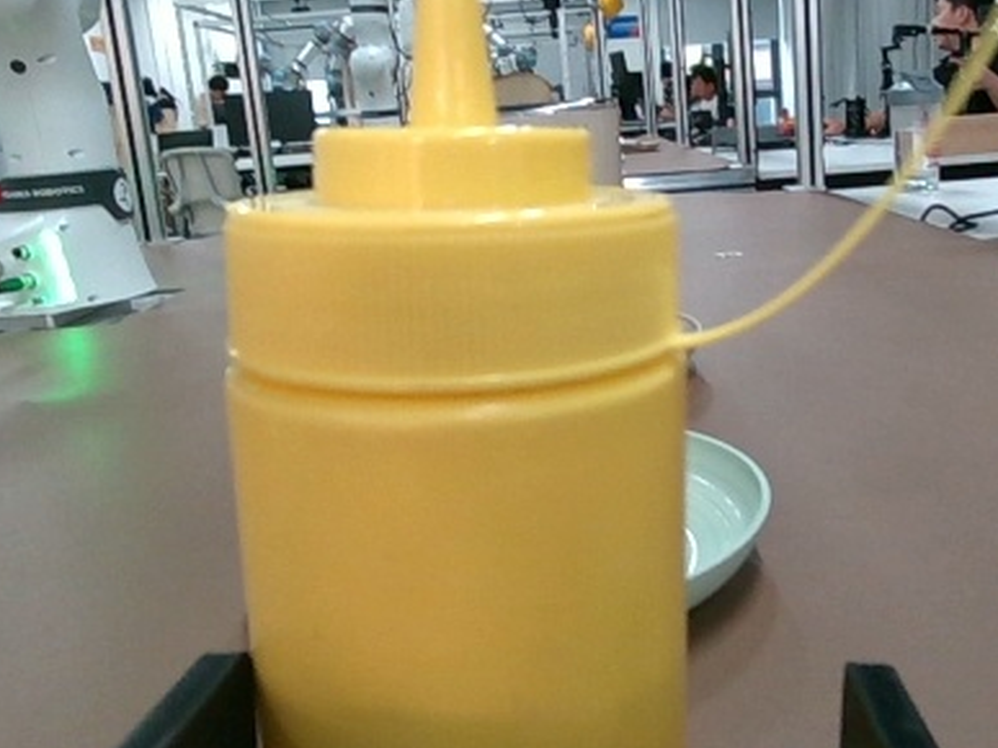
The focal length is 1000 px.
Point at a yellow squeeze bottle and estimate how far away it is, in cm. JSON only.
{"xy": [460, 383], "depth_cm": 11.5}
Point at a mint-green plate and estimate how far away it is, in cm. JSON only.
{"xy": [731, 496], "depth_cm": 40.7}
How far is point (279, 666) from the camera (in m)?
0.13
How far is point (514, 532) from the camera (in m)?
0.12
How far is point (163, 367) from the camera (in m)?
0.78
